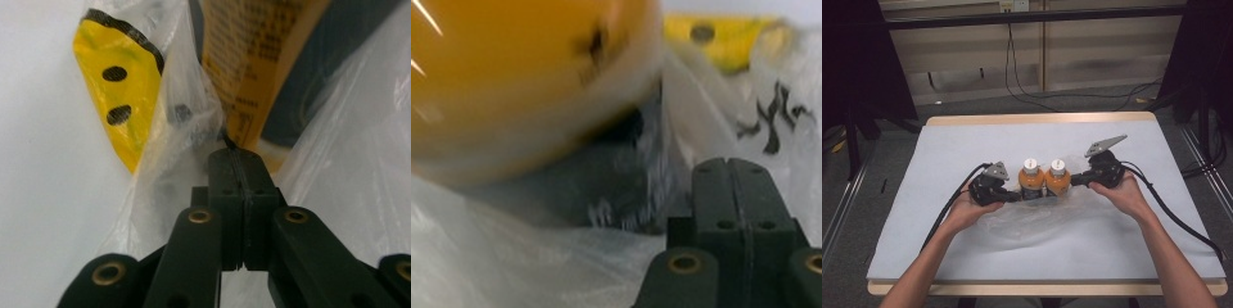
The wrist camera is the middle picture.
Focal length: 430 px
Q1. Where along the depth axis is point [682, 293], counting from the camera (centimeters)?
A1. 6 centimeters.

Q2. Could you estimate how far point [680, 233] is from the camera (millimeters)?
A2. 86 millimeters.

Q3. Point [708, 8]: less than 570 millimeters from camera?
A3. Yes.

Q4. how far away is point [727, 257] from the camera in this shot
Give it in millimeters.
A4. 77 millimeters.

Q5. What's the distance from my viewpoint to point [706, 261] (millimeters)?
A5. 69 millimeters.

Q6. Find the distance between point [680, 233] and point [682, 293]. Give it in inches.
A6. 1 inch.

